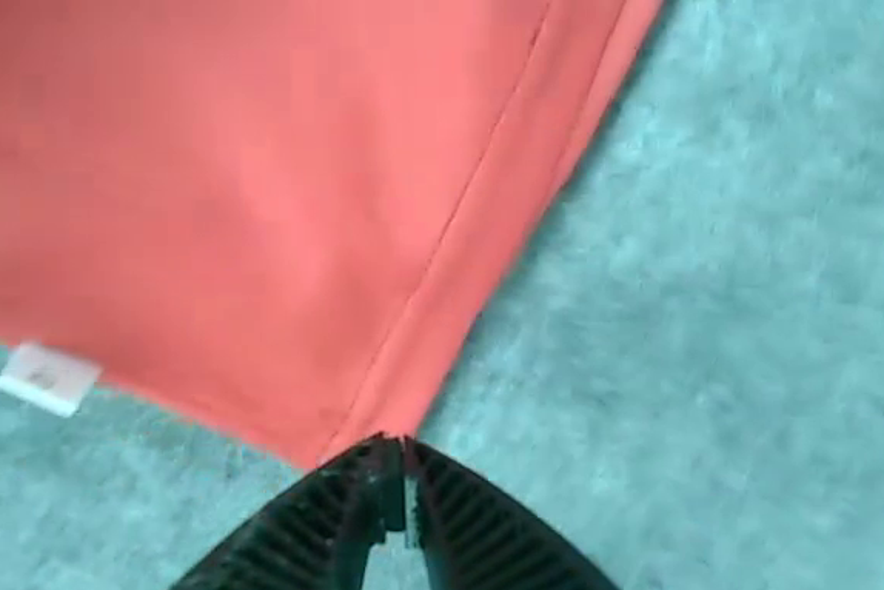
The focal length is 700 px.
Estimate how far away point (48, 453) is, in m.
0.18
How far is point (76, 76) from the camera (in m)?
0.15
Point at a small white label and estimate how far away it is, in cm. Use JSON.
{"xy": [45, 378], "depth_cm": 16.0}
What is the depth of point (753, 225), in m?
0.18
